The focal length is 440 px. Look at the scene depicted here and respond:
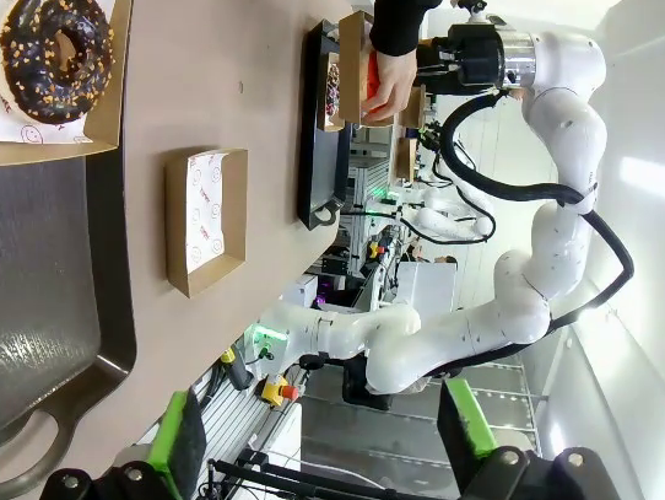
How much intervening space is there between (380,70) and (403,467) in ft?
12.97

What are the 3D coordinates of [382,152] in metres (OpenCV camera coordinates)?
(0.321, -0.627, 2.819)

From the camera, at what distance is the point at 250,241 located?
0.65m

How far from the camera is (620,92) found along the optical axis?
120.46 inches

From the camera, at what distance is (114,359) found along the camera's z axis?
1.144 feet

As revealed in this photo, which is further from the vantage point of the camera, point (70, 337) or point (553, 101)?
point (553, 101)

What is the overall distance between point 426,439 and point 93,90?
14.303ft

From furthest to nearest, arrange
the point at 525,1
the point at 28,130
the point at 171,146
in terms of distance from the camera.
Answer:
the point at 525,1 → the point at 171,146 → the point at 28,130

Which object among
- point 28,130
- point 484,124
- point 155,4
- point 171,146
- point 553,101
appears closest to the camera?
point 28,130

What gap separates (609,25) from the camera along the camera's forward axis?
322.0 centimetres

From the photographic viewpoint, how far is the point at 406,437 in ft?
13.22

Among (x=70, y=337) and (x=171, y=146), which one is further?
(x=171, y=146)

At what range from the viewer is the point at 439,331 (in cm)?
92.6

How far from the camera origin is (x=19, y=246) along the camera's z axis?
9.77 inches

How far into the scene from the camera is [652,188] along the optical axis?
2.53m

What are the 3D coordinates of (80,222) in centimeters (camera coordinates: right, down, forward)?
(-19.5, -2.1, 30.6)

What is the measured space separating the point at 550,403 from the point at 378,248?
8.467 feet

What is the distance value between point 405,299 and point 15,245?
9.122ft

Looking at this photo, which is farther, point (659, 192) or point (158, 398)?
point (659, 192)

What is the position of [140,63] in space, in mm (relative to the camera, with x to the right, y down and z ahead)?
(-170, -165, 345)

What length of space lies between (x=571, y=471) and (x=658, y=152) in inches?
130.36

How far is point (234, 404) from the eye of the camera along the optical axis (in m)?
1.01

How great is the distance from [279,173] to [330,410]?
3.98 metres
